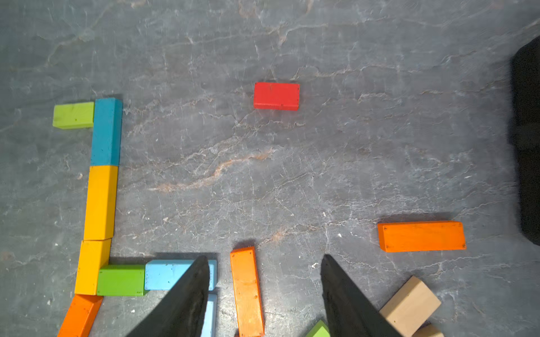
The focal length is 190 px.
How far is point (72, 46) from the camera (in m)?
0.301
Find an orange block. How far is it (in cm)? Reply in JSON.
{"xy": [246, 291], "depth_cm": 22.5}
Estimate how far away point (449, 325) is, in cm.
22.0
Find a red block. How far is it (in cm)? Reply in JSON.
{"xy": [276, 96], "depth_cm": 25.2}
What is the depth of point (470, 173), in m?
0.240
